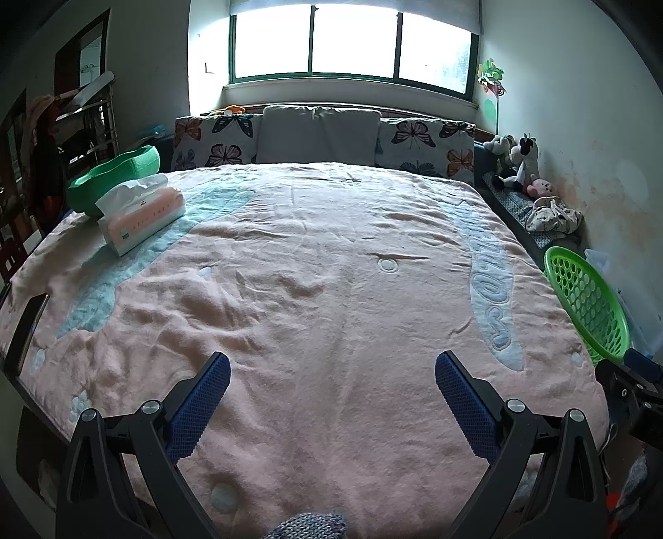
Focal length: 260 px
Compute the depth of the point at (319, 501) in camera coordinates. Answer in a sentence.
The scene depth at the point at (319, 501) is 122 mm.
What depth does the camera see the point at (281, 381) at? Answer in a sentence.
Looking through the camera, the point at (281, 381) is about 192 mm away.
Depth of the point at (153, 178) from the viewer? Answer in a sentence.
The distance between the lens and the point at (153, 178) is 361 mm.
